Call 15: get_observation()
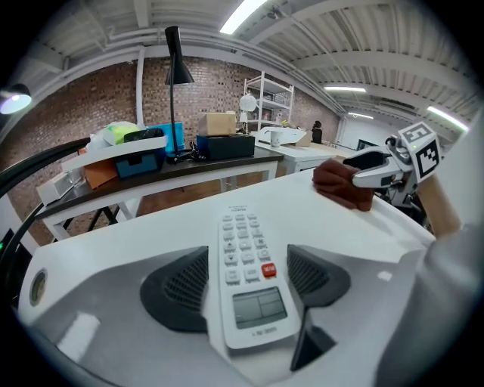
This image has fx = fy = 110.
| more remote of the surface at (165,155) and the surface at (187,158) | surface at (165,155) |
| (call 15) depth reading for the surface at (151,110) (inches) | 57.6 |
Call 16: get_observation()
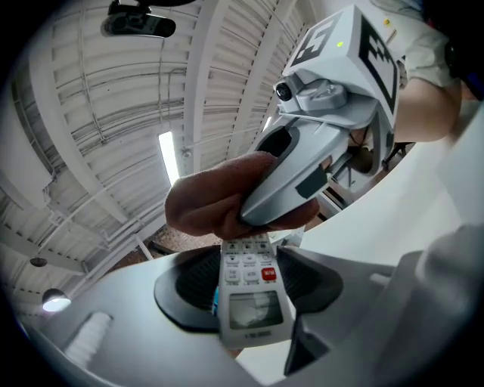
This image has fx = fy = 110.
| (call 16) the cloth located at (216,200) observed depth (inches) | 3.9 |
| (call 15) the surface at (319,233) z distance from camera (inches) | 5.1 |
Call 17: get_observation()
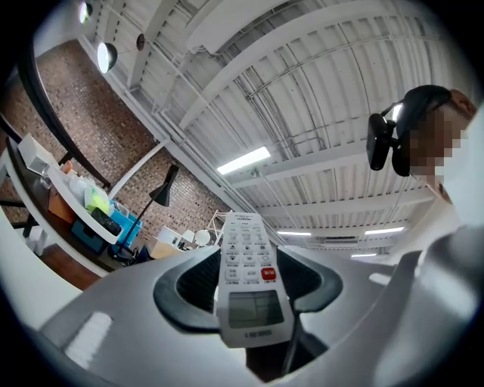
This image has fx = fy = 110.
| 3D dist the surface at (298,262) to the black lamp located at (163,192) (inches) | 26.5 |
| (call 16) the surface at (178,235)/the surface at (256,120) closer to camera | surface at (178,235) |
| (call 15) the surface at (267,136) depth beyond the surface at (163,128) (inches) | 17.0 |
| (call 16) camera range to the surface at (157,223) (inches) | 88.4 |
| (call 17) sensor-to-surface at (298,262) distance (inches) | 3.0 |
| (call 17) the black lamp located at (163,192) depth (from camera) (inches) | 21.3 |
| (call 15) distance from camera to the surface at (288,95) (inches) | 100.4 |
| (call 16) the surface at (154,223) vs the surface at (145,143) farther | surface at (154,223) |
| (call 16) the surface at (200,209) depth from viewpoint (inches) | 3.8 |
